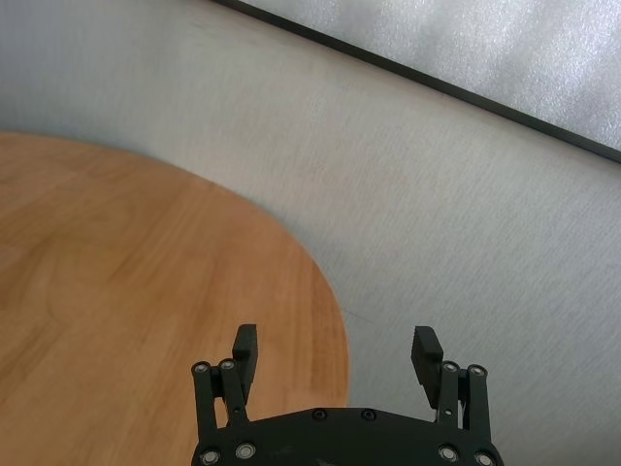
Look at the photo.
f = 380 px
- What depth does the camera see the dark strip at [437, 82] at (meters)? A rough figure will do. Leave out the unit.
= 0.43
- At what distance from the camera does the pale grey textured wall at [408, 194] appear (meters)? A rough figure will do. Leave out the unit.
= 0.53
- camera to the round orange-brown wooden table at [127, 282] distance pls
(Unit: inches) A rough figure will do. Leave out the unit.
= 14
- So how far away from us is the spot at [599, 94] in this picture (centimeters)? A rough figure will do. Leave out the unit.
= 41
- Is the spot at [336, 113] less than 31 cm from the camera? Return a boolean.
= false
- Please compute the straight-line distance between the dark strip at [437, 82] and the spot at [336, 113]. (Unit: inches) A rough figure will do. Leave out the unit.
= 5
